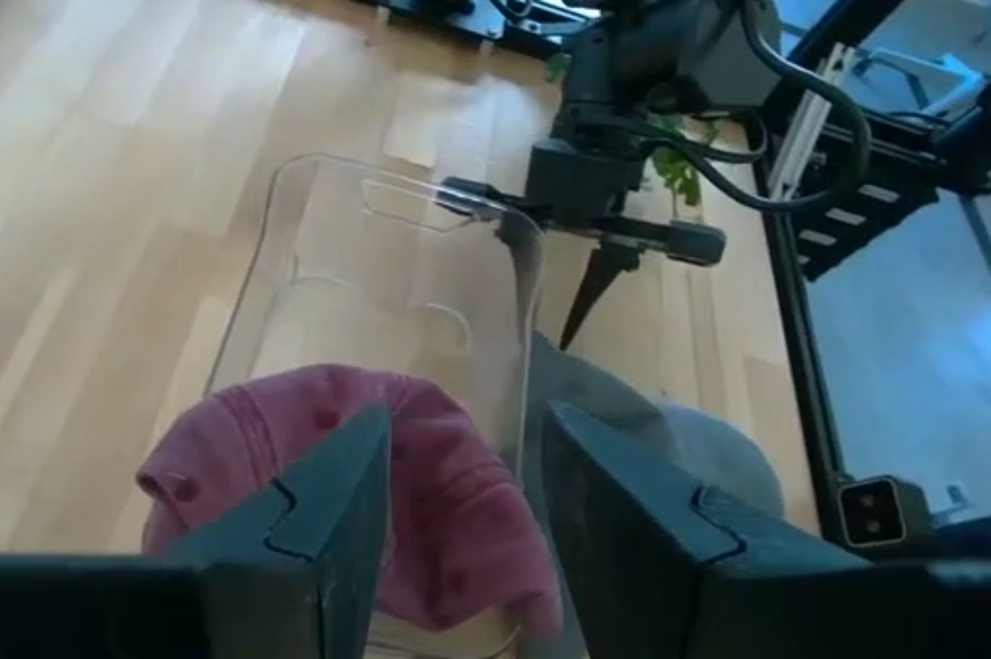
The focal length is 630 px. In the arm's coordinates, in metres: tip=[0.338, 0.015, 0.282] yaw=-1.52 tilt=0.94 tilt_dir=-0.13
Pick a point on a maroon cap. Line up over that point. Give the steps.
Maroon cap: at (463, 511)
Spot straight below the gripper: (308, 626)
Gap right in the image ≈ 0.051 m
Gap up in the image ≈ 0.032 m
Image right, in the arm's axes = (cos(yaw), sin(yaw)) = (cos(-1.52), sin(-1.52)) = (0.051, -0.999)
Image up, in the arm's axes = (-sin(yaw), cos(yaw)) = (0.999, 0.051)
Move = gap right * image right + gap up * image up = 0.051 * (0.051, -0.999) + 0.032 * (0.999, 0.051) = (0.035, -0.049) m
New position = tip + move = (0.338, 0.015) + (0.035, -0.049) = (0.373, -0.034) m
Distance to move = sqrt(0.035^2 + (-0.049)^2) = 0.060 m
Lined up before the move (within 0.02 m)? 0.060 >= 0.02, so no
